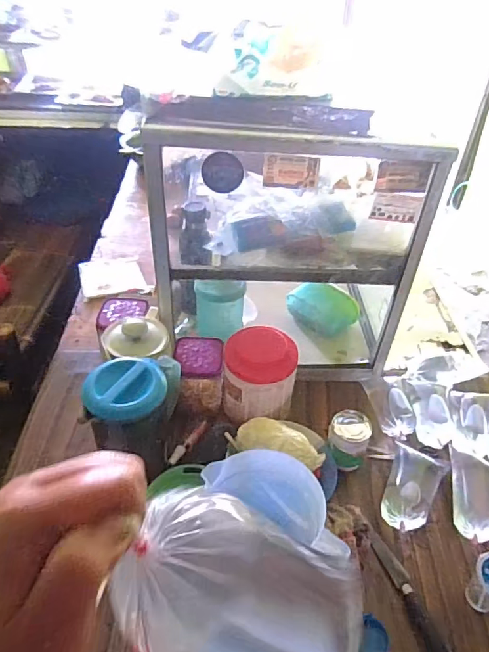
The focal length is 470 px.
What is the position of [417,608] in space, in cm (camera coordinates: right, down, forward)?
(28.0, 45.3, 72.5)

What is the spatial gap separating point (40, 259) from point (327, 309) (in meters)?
1.66

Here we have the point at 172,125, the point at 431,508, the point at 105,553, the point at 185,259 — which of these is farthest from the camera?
the point at 185,259

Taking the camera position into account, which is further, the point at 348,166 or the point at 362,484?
the point at 362,484

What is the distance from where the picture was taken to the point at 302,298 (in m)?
1.14

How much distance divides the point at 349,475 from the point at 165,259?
0.54 metres

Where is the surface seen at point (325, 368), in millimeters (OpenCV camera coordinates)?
(191, 97, 1064)

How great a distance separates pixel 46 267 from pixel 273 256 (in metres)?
1.69

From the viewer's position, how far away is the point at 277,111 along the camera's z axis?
2.384 feet

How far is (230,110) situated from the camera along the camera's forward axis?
0.73 meters

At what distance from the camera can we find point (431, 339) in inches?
48.26

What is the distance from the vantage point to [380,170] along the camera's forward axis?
76.5cm

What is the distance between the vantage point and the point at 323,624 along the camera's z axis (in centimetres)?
24.0

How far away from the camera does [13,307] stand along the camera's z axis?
2067mm

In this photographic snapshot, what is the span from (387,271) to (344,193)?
0.20 m

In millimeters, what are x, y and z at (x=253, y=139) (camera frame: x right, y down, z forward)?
(16, -292, 739)

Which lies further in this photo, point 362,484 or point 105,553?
point 362,484

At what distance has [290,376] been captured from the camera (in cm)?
90.0

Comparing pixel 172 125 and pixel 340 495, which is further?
pixel 340 495

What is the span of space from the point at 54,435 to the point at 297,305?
607 mm

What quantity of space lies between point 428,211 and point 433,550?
0.59 metres

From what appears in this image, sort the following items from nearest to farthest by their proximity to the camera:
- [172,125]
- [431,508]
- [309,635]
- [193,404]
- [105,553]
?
1. [105,553]
2. [309,635]
3. [172,125]
4. [431,508]
5. [193,404]

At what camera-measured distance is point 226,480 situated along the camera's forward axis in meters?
0.64
